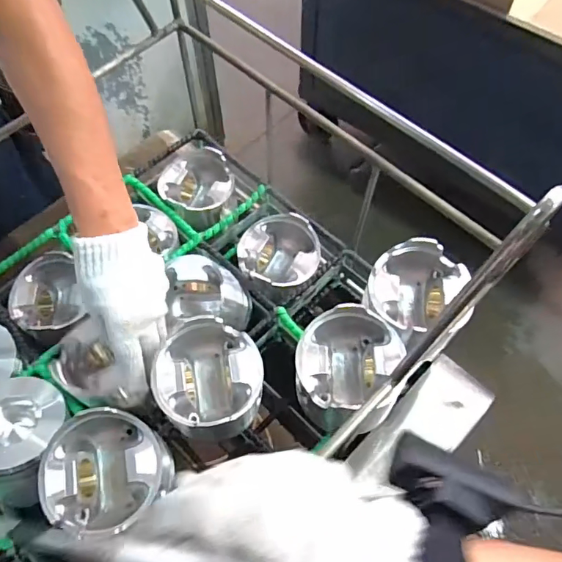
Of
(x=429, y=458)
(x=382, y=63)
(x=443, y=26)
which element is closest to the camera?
(x=429, y=458)

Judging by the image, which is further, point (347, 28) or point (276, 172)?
point (276, 172)

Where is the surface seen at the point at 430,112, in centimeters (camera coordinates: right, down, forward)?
(42.9, -48.4, 141.8)

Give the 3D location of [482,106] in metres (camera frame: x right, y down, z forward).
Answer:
(0.532, -0.461, 1.307)

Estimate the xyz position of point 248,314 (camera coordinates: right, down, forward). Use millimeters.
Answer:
(-45, 46, 637)

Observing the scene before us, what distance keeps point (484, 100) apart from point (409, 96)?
0.709ft

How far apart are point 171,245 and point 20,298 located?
8.17 inches

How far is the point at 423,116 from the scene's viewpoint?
1.44 m

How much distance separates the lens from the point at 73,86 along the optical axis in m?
0.43

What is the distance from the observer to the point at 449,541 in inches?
9.43

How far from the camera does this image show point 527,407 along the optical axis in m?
1.42

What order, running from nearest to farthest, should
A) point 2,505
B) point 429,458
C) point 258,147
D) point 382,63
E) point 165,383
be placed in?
point 429,458
point 165,383
point 2,505
point 382,63
point 258,147

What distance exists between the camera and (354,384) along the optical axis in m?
0.53

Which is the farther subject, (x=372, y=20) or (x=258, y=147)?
(x=258, y=147)

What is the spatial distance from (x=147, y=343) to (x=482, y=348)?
1.25 m

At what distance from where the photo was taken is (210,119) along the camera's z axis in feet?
5.22

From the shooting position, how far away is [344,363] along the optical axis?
1.762ft

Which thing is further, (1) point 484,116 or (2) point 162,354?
(1) point 484,116

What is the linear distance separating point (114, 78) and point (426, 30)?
0.82 metres

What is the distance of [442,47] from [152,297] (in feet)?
3.79

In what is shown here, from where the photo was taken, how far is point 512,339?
1449 millimetres

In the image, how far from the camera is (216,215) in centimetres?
70.8

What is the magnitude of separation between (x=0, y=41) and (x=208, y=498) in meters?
0.43
